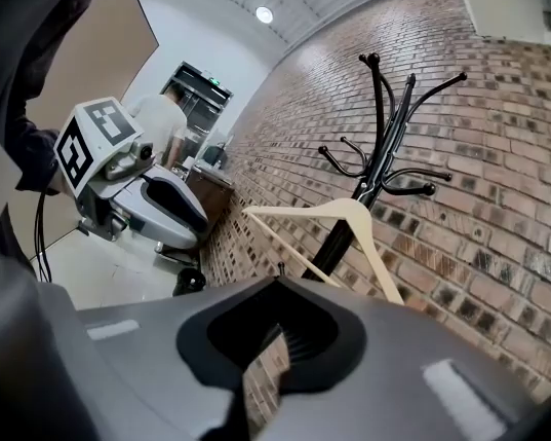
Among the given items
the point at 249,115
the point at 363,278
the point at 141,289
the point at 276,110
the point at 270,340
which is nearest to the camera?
the point at 270,340

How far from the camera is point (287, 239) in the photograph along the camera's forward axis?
77.8cm

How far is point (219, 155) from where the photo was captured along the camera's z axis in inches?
92.46

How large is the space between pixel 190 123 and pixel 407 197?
205.12 inches

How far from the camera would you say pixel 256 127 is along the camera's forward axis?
199.5cm

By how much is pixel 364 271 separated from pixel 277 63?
5604 mm

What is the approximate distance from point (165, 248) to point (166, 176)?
1498mm

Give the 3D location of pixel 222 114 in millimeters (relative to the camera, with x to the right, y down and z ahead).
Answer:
(-1550, -3007, 3722)

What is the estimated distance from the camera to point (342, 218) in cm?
28.5

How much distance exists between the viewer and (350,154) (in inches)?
24.84

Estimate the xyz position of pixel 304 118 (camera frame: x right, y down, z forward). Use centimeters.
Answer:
(23.0, -79.4, 105.7)

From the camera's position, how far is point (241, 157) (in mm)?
1954

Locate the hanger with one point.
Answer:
[354,214]

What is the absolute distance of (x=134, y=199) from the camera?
5.08 inches

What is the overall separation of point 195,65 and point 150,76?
1.44 m

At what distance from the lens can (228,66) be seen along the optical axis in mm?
3087

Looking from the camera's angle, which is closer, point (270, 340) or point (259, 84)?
point (270, 340)

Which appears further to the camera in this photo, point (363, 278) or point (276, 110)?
point (276, 110)
